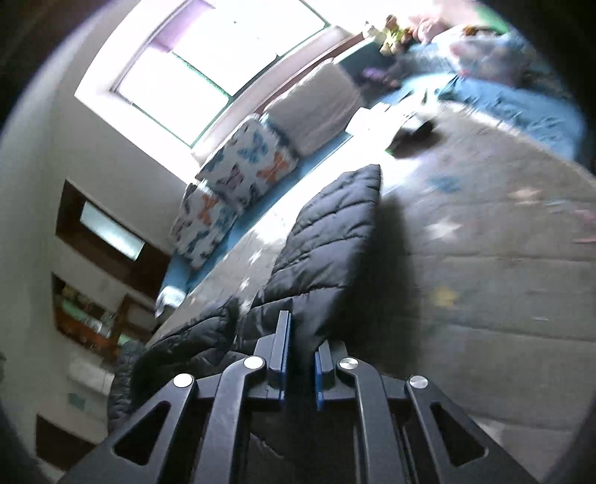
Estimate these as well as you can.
i need the depth for the spot at pixel (x=285, y=147)
1.28 meters
Please report the distance between the lens and the spot at pixel (x=298, y=359).
0.10 meters
Give me the direct distance from the spot at pixel (x=187, y=235) to the spot at pixel (x=168, y=305).
0.54 meters
Work out how far the spot at pixel (x=298, y=359) is from the spot at pixel (x=254, y=200).
1.39 meters
How far off is the spot at pixel (x=246, y=73) from whoever took this picture?
1.49 meters
